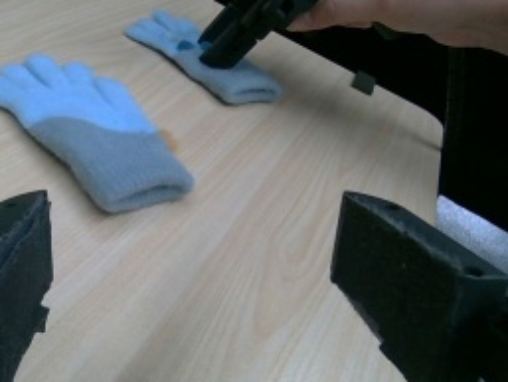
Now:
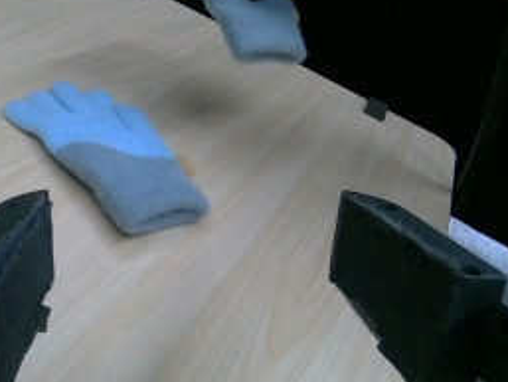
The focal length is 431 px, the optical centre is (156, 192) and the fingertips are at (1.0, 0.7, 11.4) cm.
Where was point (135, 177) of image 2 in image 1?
[115, 153]
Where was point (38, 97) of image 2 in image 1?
[12, 71]
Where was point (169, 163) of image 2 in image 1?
[150, 138]
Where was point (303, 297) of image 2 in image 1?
[291, 275]
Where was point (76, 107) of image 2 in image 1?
[52, 81]
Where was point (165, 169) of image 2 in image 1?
[146, 144]
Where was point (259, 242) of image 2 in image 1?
[246, 218]
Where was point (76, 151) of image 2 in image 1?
[51, 126]
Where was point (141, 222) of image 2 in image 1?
[121, 200]
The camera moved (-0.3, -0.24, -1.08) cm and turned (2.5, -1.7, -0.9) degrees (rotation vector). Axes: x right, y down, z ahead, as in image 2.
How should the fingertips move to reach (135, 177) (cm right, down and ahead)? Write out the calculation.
Match in image 1: (115, 153)
Lens distortion: small
With the camera's turn undone = (115, 153) rotated by (-2.5, 1.7, 0.9) degrees = (128, 171)
Parallax in x = 128 − 135 = -7 px, too small to triangulate
Estimated depth ≈ 22.1 cm
Right of the camera = (x − centre x) × depth / focal length = (135 − 156) × 22.1 / 431 = -1.1 cm
Down from the camera = (y − centre y) × depth / focal length = (177 − 192) × 22.1 / 431 = -0.8 cm
From the fingertips = (right, down, depth) − fingertips = (-1.1, -0.8, 22.1) − (1.0, 0.7, 11.4) = (-2.1, -1.5, 10.7) cm
Between the fingers? no
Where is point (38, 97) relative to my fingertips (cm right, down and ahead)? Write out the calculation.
Match in image 1: (12, 71)
Lens distortion: small
With the camera's turn undone = (12, 71) rotated by (-2.5, 1.7, 0.9) degrees = (29, 90)
Parallax in x = 29 − 38 = -9 px, too small to triangulate
Estimated depth ≈ 27.2 cm
Right of the camera = (x − centre x) × depth / focal length = (38 − 156) × 27.2 / 431 = -7.4 cm
Down from the camera = (y − centre y) × depth / focal length = (97 − 192) × 27.2 / 431 = -6.0 cm
From the fingertips = (right, down, depth) − fingertips = (-7.4, -6.0, 27.2) − (1.0, 0.7, 11.4) = (-8.4, -6.7, 15.8) cm
Between the fingers? no
